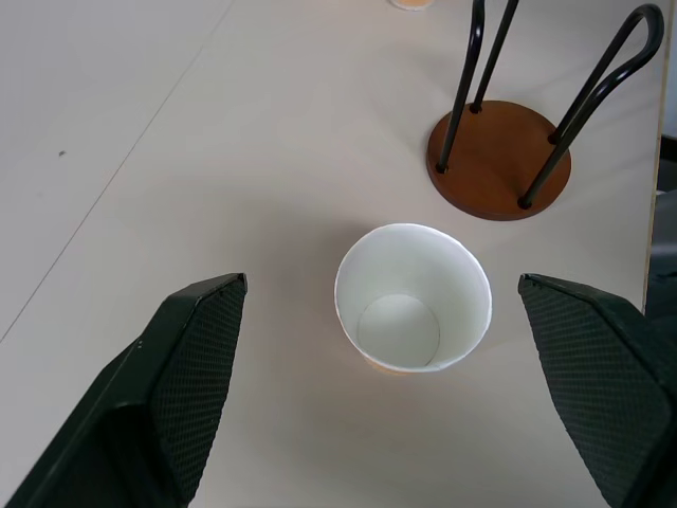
Question: Estimate the true distance between the spot at x=145, y=205 and the spot at x=388, y=291. (in m) Format: JSON
Answer: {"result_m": 0.195}

Question: how far away is the spot at x=339, y=216 from the spot at x=646, y=150
(in m) Format: JSON
Answer: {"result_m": 0.243}

Question: In terms of distance to the camera, which is greater: the spot at x=646, y=150 or the spot at x=388, y=291? Format: JSON
Answer: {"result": "spot at x=646, y=150"}

Question: Estimate the distance from the camera to the spot at x=610, y=343. (in m) Format: JSON
Answer: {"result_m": 0.070}

Question: Tell me how far into the scene the spot at x=339, y=216 sits, measured from the camera. (in m) Format: JSON
Answer: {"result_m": 0.308}

